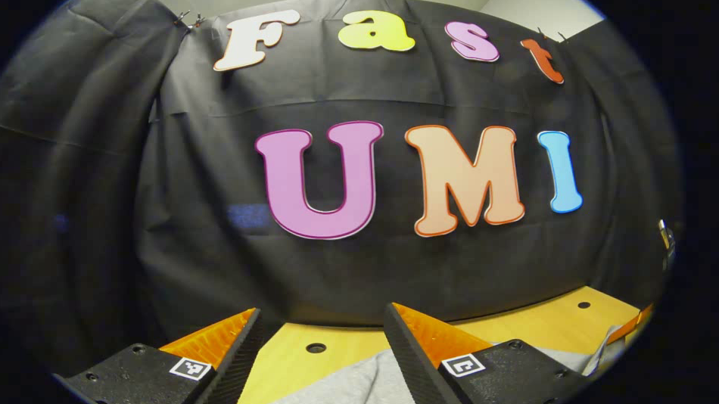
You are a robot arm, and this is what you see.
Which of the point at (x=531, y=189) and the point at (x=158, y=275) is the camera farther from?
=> the point at (x=531, y=189)
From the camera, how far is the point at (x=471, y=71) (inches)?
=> 23.0 inches
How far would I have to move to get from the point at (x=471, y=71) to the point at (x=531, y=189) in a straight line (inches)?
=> 17.0 inches
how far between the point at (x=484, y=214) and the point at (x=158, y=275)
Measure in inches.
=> 35.9 inches
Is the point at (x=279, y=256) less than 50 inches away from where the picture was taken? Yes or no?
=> yes
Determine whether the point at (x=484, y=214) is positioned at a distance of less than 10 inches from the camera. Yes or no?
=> no
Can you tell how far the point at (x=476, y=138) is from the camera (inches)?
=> 22.7 inches
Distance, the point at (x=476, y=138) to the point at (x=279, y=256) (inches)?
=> 24.8 inches
